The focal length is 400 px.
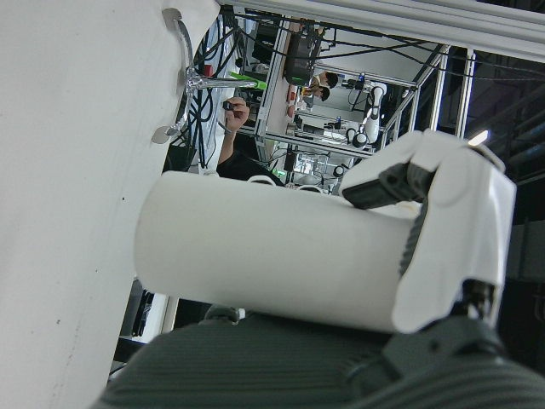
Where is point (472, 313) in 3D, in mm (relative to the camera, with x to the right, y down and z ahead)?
(44, 24, 88)

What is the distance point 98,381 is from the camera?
0.500 m

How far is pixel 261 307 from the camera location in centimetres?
13.5

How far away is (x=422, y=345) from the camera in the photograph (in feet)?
0.279

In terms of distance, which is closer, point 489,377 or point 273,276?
point 489,377

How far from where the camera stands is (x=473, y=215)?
0.301 ft

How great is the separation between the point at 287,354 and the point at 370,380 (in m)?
0.022

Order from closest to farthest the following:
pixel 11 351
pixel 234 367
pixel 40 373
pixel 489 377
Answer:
pixel 489 377 → pixel 234 367 → pixel 11 351 → pixel 40 373

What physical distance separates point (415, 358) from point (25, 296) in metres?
0.340

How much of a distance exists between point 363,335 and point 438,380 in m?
0.052

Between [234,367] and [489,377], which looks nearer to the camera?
[489,377]

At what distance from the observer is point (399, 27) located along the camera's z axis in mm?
586

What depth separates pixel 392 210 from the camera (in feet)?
0.440

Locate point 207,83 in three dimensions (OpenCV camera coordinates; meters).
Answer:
(-0.109, -0.203, 0.650)

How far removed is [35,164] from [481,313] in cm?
32.3

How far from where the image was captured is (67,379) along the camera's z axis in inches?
16.52

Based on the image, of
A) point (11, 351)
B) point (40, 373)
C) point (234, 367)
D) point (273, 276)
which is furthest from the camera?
point (40, 373)

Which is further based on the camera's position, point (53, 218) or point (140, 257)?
point (53, 218)

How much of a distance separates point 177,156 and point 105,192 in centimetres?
30.5

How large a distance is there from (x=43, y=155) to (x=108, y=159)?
0.340 ft

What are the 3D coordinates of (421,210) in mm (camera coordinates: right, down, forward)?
(39, 1, 103)

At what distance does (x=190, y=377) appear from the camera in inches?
3.52

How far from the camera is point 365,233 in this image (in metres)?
0.126
